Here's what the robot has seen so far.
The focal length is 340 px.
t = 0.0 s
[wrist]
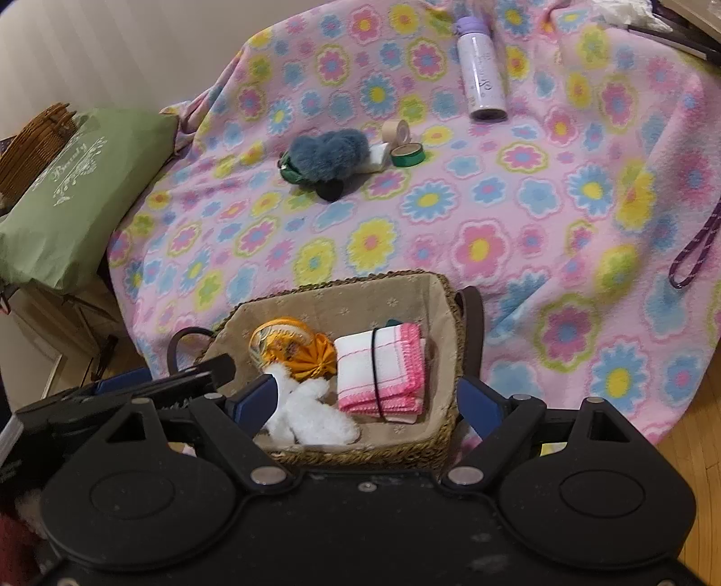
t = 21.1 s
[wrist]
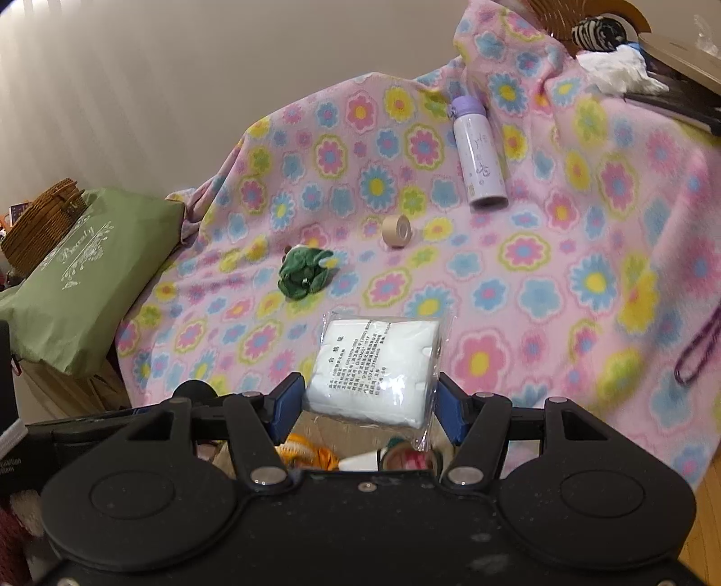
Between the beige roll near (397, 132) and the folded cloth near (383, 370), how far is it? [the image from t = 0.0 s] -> approximately 354 millimeters
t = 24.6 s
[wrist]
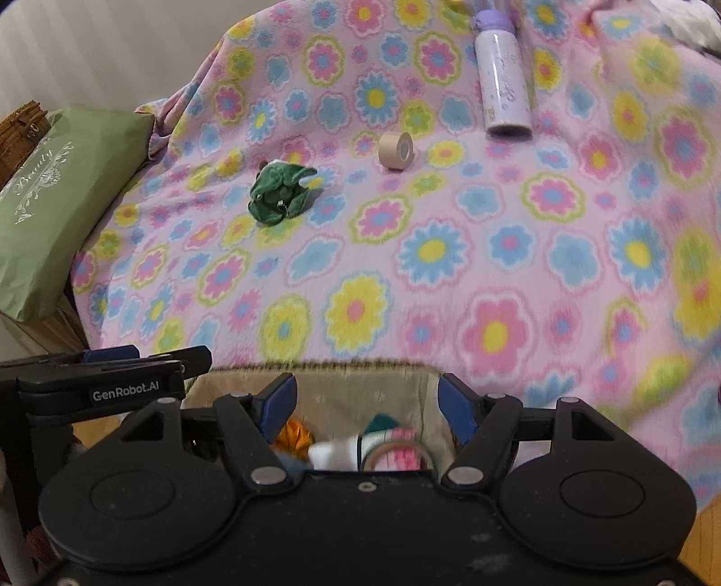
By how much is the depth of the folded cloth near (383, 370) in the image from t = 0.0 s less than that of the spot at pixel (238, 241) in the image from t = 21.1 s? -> 383 millimeters
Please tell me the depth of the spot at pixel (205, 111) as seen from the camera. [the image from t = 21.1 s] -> approximately 575 millimeters
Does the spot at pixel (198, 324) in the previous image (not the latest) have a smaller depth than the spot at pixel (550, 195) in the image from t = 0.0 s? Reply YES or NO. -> NO
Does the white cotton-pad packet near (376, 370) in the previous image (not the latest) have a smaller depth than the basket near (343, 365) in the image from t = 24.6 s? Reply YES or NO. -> YES
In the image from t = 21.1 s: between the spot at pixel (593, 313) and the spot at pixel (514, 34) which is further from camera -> the spot at pixel (514, 34)
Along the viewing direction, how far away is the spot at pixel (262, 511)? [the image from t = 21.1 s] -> approximately 46 millimeters
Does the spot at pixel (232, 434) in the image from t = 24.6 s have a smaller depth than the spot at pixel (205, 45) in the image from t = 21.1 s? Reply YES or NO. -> YES
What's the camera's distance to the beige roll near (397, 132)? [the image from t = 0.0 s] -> approximately 452 millimeters
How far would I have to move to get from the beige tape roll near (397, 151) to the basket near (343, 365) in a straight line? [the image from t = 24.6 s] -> approximately 261 millimeters
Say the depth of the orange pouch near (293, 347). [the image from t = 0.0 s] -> approximately 322 millimeters
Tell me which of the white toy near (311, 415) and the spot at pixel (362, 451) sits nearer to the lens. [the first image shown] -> the spot at pixel (362, 451)
